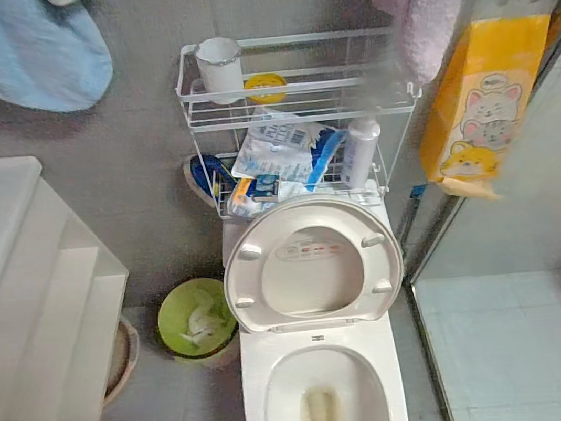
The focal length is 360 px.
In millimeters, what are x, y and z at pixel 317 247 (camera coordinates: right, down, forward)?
(76, 77, 749)

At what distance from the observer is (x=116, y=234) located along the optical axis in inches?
41.77

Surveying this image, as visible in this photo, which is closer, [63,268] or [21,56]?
[21,56]

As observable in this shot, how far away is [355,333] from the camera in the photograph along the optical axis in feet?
2.929

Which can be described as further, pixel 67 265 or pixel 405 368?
pixel 405 368

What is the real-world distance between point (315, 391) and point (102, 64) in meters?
0.993

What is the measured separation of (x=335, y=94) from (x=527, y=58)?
0.304 metres

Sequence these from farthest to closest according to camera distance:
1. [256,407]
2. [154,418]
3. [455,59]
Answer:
[154,418] → [256,407] → [455,59]

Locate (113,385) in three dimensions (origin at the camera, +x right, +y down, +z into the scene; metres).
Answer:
(-0.544, 0.569, 1.170)

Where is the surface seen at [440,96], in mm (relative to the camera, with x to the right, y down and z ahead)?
(291, -207, 653)

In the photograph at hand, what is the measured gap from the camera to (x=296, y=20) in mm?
554

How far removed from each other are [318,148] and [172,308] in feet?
2.569

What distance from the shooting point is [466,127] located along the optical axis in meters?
0.635

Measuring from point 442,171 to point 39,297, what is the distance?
87.1cm

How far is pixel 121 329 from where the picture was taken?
1.242 m

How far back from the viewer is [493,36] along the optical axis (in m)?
0.551

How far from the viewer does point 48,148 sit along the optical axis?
82.9cm

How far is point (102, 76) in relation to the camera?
1.853ft

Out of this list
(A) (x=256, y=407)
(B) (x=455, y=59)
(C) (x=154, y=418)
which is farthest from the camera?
(C) (x=154, y=418)

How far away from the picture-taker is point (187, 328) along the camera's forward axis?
1218 mm

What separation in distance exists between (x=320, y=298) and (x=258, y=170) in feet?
1.151

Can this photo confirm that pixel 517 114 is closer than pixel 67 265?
Yes

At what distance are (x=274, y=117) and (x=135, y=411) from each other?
3.439ft
